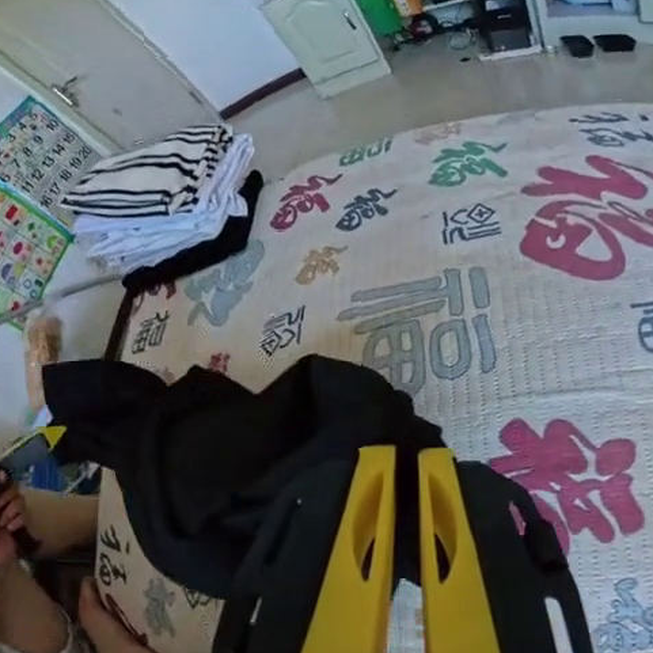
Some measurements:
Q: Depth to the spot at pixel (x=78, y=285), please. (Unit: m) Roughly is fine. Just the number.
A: 1.48
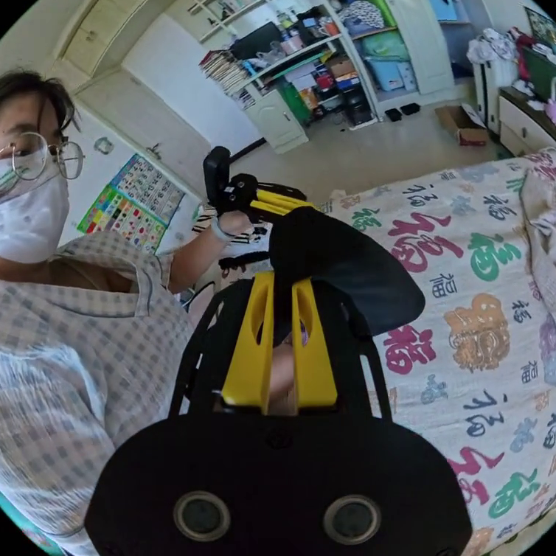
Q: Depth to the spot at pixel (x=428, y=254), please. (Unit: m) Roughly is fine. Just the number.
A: 0.46
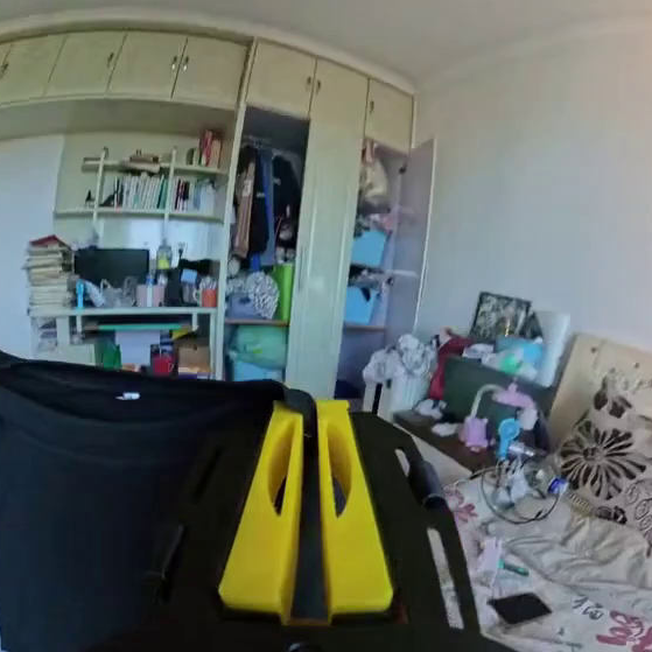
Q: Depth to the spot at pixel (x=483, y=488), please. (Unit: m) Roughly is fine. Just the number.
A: 0.85
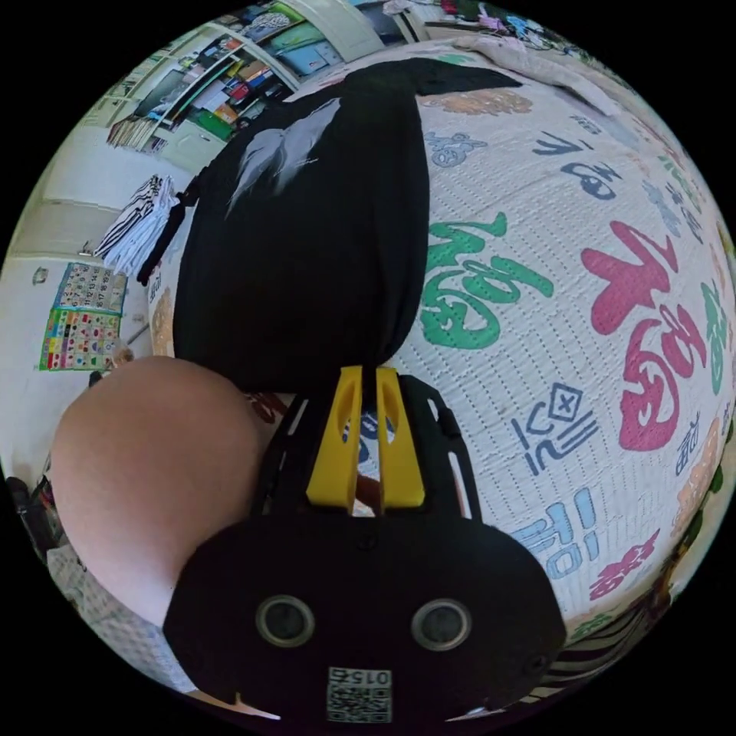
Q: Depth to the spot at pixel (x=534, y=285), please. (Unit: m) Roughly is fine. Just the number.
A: 0.10
